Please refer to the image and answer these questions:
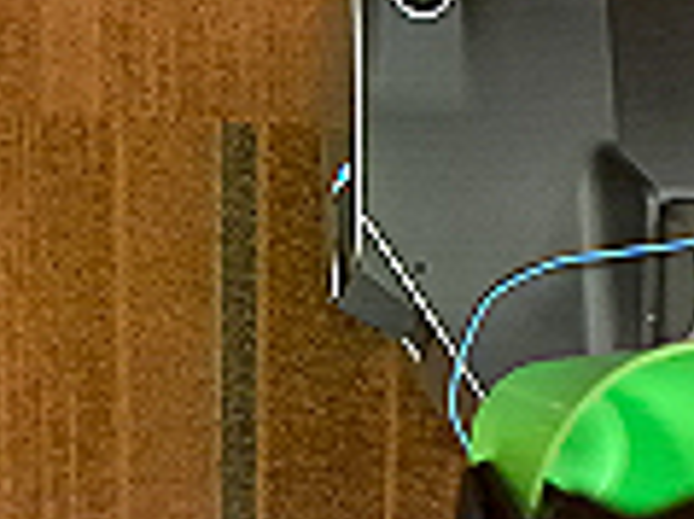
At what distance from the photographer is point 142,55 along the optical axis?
0.672m

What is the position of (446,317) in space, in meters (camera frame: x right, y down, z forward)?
(0.075, 0.044, 0.395)

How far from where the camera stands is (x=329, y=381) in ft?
2.305

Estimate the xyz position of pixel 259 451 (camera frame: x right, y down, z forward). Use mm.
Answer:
(-111, 250, 702)

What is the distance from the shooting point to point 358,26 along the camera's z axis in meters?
0.404

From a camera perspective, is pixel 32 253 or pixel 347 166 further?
pixel 32 253

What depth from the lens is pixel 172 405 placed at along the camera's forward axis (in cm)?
69.2

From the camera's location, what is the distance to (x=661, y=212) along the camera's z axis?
39.0 cm

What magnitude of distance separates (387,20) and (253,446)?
0.537 metres

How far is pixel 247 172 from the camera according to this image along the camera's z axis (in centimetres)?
68.4

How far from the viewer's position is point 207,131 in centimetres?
67.9

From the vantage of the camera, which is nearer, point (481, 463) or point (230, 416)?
point (481, 463)

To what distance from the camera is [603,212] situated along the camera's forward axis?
0.410 meters

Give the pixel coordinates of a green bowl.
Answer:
(673, 422)

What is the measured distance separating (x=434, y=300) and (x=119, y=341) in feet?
1.491

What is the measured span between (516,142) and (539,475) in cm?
34.3

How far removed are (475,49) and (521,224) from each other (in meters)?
0.149

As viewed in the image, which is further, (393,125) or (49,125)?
(49,125)
